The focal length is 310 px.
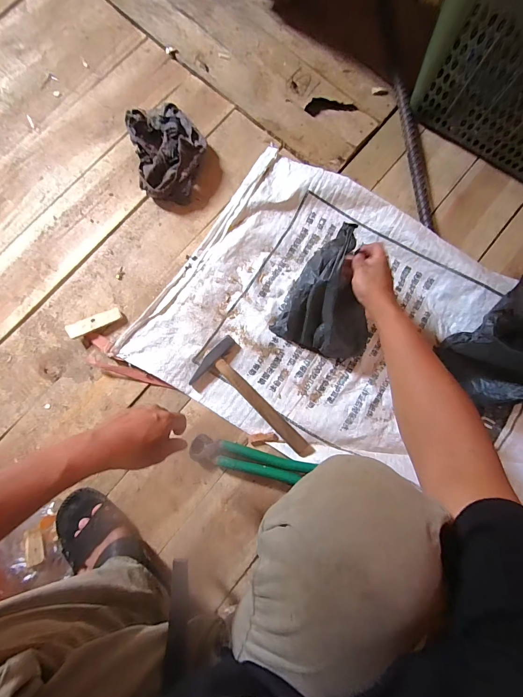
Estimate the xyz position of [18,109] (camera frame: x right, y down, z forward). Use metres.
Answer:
(-0.522, -0.515, 0.677)

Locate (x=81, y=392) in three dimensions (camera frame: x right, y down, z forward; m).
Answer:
(-0.340, 0.083, 0.593)

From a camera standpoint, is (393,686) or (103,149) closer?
(393,686)

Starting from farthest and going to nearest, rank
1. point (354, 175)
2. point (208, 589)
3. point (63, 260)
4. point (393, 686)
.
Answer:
point (354, 175) > point (63, 260) > point (208, 589) > point (393, 686)

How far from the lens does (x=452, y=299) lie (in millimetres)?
642

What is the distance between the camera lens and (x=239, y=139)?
0.699 m

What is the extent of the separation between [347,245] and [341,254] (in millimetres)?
21

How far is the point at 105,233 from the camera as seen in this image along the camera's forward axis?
0.653 m

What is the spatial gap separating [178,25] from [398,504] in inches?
40.12

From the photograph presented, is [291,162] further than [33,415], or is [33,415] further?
[291,162]

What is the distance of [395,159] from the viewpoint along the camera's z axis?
27.79 inches

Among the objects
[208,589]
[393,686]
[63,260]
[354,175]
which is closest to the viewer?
[393,686]

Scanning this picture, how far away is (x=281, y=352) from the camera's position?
62.4 centimetres

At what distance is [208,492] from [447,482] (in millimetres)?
417

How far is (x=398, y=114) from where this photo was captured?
710 millimetres

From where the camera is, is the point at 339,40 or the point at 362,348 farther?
the point at 339,40

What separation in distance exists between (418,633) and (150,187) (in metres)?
0.744

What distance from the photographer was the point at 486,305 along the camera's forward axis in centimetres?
62.0

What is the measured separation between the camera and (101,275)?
636 millimetres

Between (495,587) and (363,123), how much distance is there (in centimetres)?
84.6

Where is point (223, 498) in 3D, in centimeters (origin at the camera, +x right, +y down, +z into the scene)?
(-6.9, 27.7, 57.9)

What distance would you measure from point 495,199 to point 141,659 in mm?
979

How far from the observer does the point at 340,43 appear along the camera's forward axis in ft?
2.460
